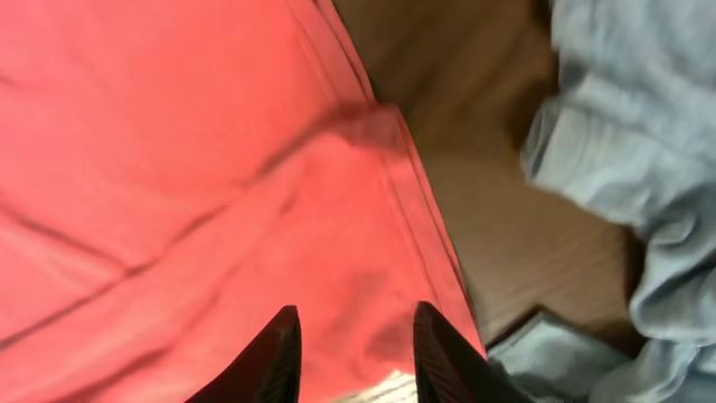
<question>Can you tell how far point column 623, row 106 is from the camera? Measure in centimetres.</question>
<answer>15.0 cm</answer>
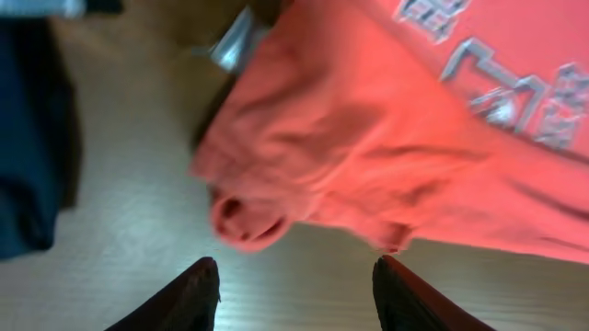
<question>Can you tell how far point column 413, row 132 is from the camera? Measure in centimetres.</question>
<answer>22.6 cm</answer>
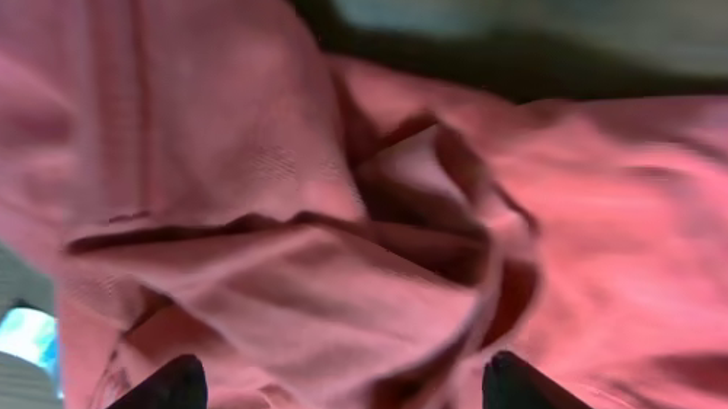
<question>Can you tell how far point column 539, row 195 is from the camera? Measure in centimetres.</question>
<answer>13.2 cm</answer>
